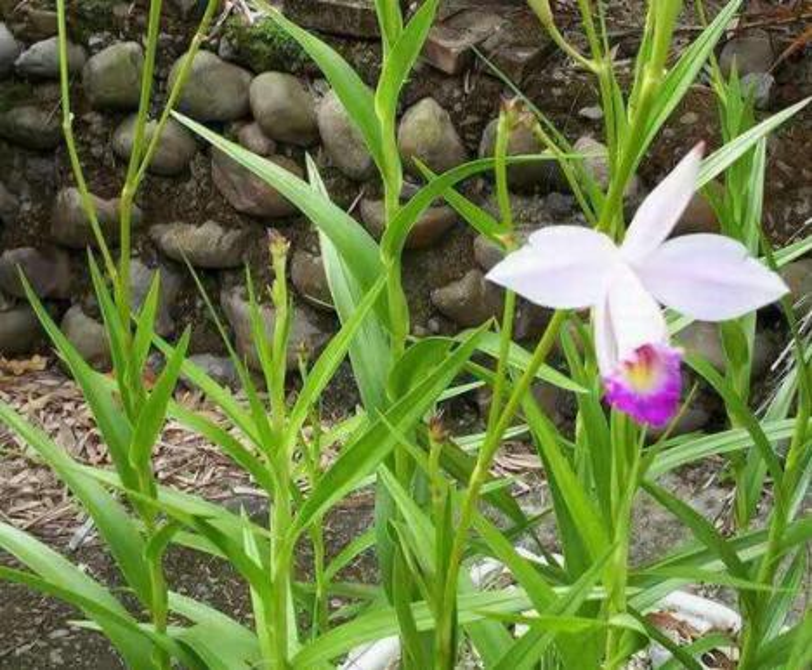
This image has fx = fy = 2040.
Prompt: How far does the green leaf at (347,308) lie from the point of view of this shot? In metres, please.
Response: 0.863

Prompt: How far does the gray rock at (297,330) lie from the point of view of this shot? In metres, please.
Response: 1.701

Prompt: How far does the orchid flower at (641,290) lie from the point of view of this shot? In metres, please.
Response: 0.590

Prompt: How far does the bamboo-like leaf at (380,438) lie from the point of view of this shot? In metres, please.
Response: 0.727

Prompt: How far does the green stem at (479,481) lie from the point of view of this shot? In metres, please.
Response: 0.644

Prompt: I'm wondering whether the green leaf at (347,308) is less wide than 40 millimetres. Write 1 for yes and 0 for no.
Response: 1

